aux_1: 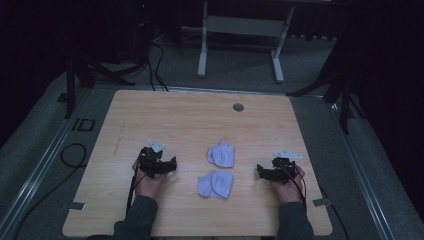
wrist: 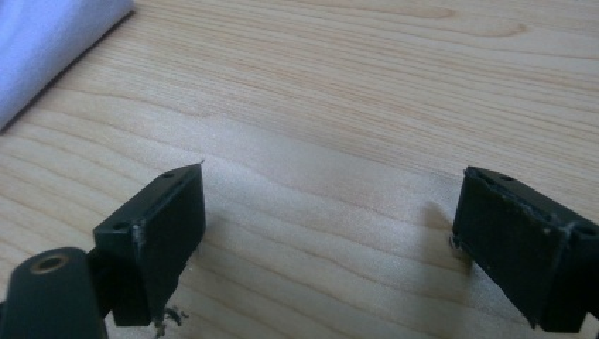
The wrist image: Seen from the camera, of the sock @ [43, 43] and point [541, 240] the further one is the sock @ [43, 43].
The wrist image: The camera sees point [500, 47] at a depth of 14.0 centimeters.
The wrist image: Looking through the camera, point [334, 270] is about 9.4 centimeters away.
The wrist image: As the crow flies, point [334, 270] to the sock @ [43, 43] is 14.1 centimeters.
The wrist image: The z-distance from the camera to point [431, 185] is 10.7 centimeters.
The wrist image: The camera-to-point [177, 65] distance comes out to 13.4 centimeters.
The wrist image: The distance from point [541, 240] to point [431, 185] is 4.8 centimeters.
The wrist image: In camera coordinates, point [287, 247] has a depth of 9.7 centimeters.
